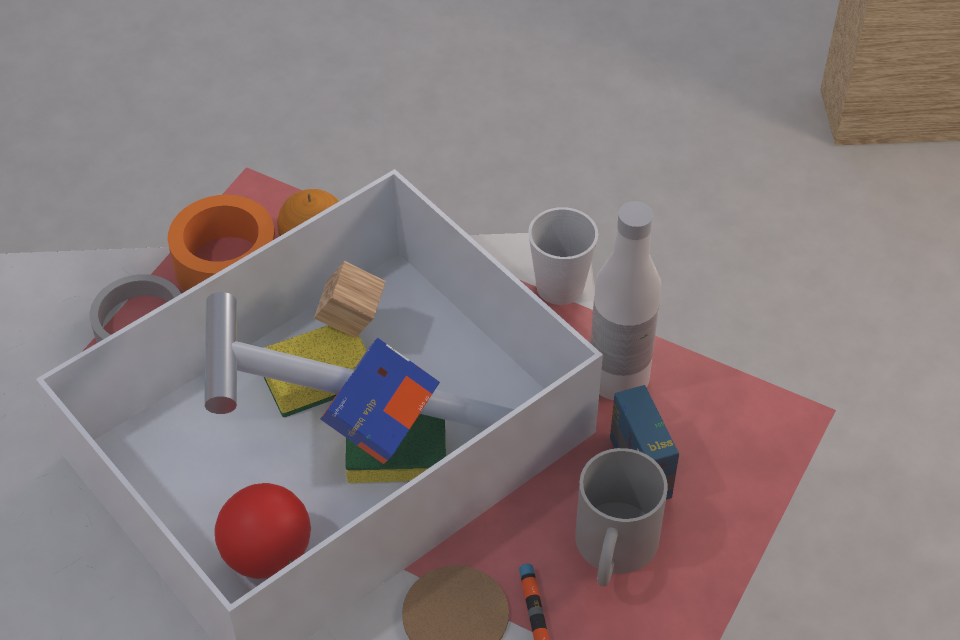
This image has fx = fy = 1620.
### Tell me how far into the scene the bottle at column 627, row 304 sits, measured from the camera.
1.4 m

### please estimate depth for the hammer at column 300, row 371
1.4 m

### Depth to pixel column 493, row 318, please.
1.6 m

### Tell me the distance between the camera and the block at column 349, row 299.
1.5 m

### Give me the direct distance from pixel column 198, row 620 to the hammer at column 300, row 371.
0.2 m

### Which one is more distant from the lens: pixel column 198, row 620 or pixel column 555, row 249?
Pixel column 555, row 249

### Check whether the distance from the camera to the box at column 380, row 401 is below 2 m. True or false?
True

